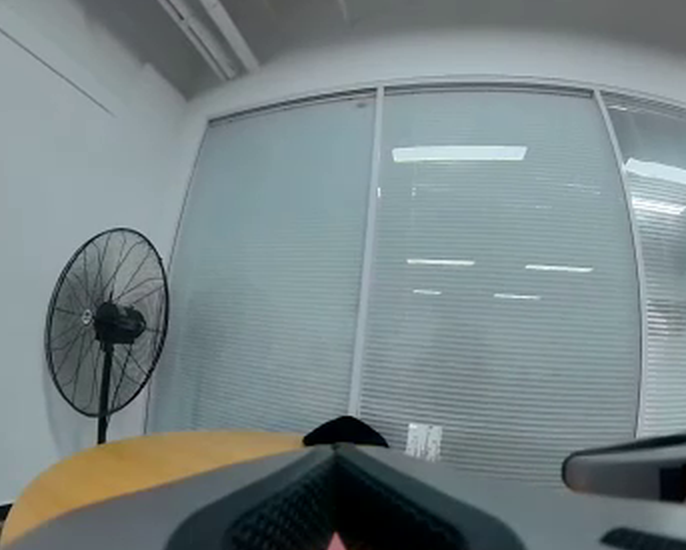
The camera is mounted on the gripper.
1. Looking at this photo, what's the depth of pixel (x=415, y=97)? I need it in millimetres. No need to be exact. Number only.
1335
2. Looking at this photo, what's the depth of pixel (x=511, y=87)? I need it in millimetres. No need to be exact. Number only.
1226
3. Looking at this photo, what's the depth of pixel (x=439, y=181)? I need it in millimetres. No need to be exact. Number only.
1191
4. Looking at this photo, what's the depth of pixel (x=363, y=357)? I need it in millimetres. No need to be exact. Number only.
1074
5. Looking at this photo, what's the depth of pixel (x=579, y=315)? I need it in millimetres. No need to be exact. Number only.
923
